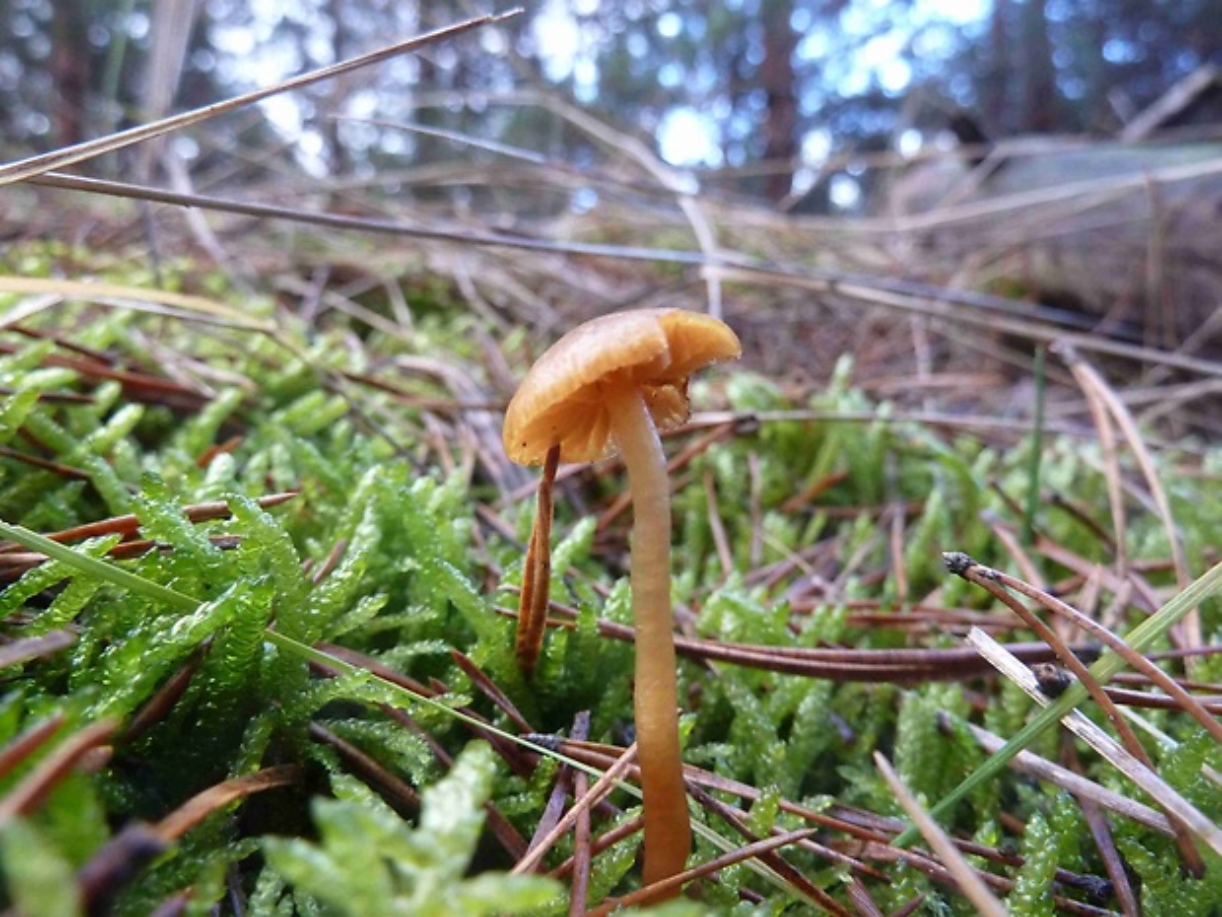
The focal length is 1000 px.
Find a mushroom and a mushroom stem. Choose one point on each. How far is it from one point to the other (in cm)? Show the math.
Mushroom: pixel (627, 421), depth ≈ 9.2 cm
Mushroom stem: pixel (655, 637), depth ≈ 8.9 cm
Gap across the image ≈ 2.0 cm
Depth gap = 9.2 − 8.9 = 0.3 cm
Total distance = √(gap across the image² + depth gap²) = √(2.0² + 0.3²) = 2.0 cm
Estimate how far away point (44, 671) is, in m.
0.09
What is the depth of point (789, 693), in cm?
11.4
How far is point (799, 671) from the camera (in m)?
0.11
